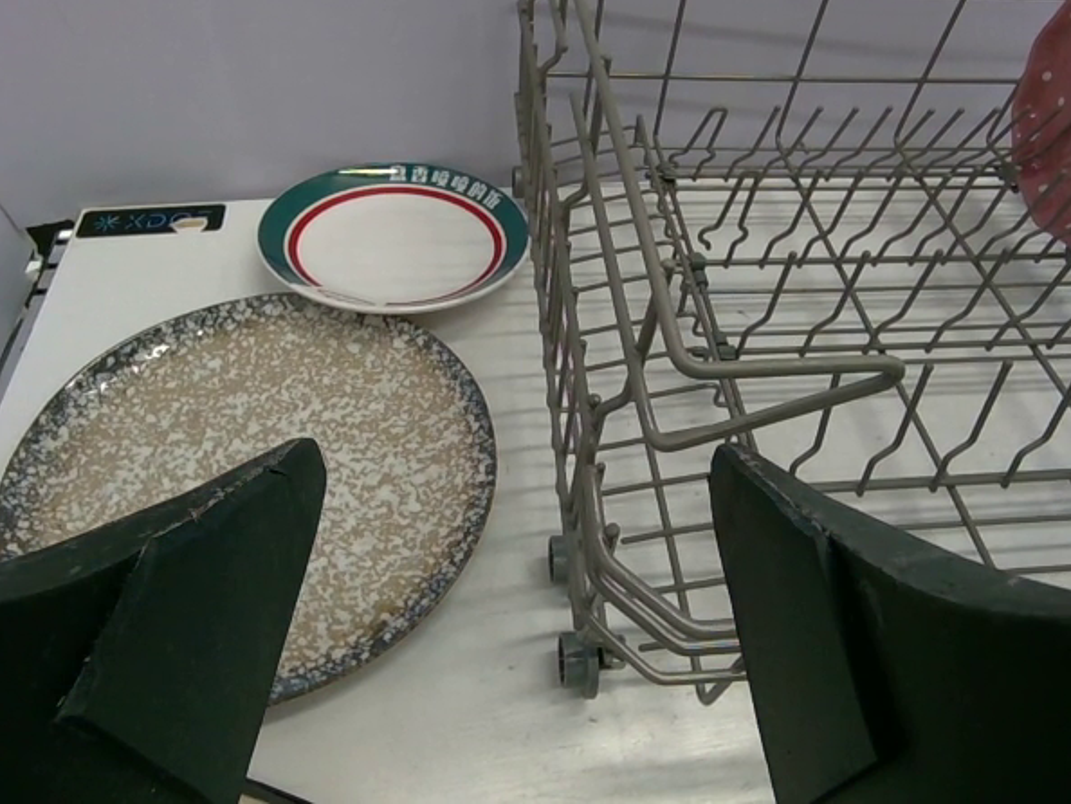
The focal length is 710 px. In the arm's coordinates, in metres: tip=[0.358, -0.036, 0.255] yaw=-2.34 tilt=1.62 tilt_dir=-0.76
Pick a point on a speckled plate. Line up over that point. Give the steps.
Speckled plate: at (233, 379)
Spot straight below the gripper: (495, 759)
Offset right in the image: about -0.180 m
Offset up in the image: about 0.216 m
Image right, in the arm's axes = (cos(yaw), sin(yaw)) = (cos(-2.34), sin(-2.34)) = (-0.696, -0.718)
Image up, in the arm's axes = (-sin(yaw), cos(yaw)) = (0.718, -0.696)
Move = offset right * image right + offset up * image up = -0.180 * (-0.696, -0.718) + 0.216 * (0.718, -0.696) = (0.280, -0.021) m
New position = tip + move = (0.358, -0.036) + (0.280, -0.021) = (0.638, -0.057) m
Distance to move = sqrt(0.280^2 + (-0.021)^2) = 0.281 m
Lined up already (within 0.02 m)? 0.281 >= 0.02, so no
